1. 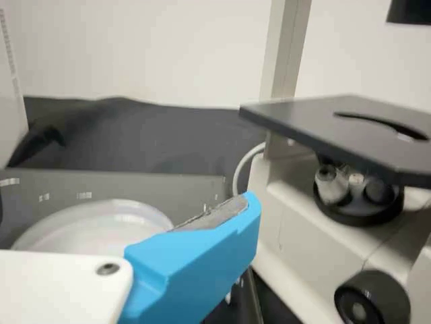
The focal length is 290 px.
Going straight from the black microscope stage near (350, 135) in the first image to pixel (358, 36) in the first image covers 78.9 cm.
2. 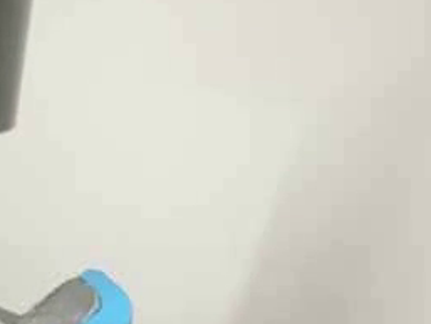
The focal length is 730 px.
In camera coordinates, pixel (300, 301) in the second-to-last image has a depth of 28.9 cm.
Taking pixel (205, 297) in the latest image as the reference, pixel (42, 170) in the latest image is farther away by 9.3 cm.
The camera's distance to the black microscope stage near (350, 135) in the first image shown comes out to 22.2 cm.
